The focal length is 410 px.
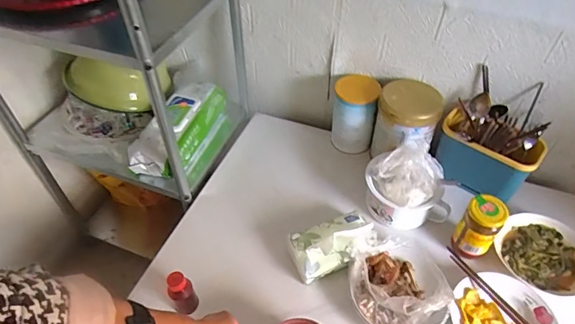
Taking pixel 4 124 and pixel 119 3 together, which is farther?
pixel 4 124

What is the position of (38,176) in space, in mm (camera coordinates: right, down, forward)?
(-655, 37, 1068)

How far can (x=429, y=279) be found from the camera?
28.62 inches

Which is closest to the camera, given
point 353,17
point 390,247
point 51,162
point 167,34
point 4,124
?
point 167,34

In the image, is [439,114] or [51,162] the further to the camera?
[51,162]

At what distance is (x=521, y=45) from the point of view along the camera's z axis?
73.4 cm

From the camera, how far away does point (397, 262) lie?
0.750 m

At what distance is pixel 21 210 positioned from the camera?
1.125m

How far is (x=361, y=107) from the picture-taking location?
0.851 m

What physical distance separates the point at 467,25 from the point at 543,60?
15.0 cm

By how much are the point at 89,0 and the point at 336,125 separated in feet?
1.782

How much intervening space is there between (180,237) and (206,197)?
10.1 centimetres

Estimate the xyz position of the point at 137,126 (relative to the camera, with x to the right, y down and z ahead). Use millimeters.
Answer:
(-354, -85, 960)

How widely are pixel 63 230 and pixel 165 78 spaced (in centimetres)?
57.7

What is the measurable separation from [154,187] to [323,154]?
1.345 ft

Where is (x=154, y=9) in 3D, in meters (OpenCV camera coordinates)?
(-0.246, -0.283, 0.750)

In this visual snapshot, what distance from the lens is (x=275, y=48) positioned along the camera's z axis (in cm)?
93.8

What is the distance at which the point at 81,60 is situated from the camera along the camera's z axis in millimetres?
937

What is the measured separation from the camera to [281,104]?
107.1cm

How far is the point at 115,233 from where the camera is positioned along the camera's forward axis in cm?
126.2

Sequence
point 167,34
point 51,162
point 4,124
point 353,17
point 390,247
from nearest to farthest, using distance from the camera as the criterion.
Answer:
point 167,34 < point 390,247 < point 353,17 < point 4,124 < point 51,162

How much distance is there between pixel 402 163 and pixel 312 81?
0.318 metres
